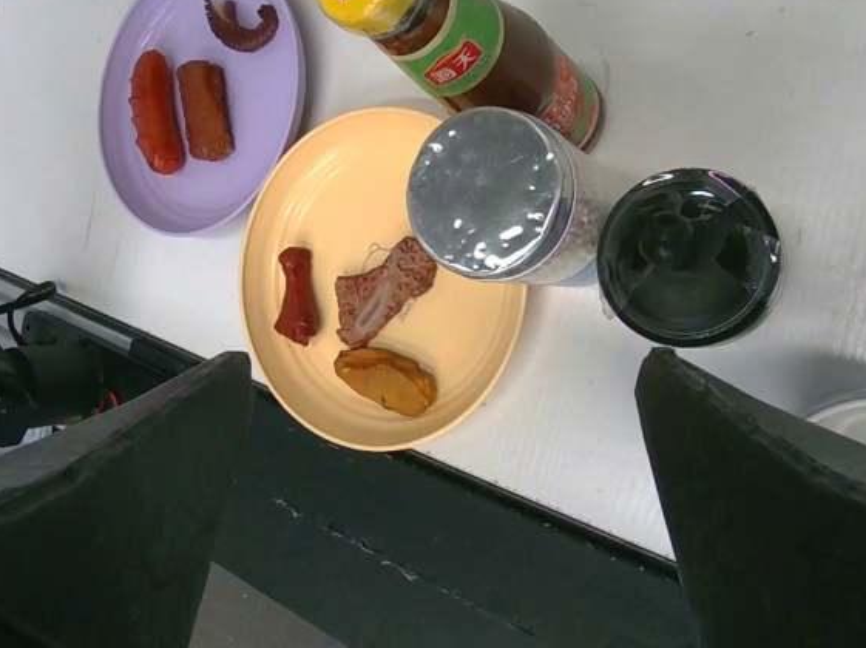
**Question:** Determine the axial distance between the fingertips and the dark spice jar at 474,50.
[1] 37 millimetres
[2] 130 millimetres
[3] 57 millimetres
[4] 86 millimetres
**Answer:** 2

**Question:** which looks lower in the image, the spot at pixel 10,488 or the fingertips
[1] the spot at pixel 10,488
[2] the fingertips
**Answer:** 1

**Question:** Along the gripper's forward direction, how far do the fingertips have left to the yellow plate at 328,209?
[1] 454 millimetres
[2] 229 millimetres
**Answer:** 2

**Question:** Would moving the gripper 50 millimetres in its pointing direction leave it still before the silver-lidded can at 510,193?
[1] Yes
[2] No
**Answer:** 1

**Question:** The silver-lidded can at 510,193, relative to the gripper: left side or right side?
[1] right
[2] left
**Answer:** 1

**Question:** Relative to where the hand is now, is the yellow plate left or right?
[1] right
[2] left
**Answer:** 2

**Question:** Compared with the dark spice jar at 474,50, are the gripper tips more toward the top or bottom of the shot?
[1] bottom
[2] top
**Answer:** 1

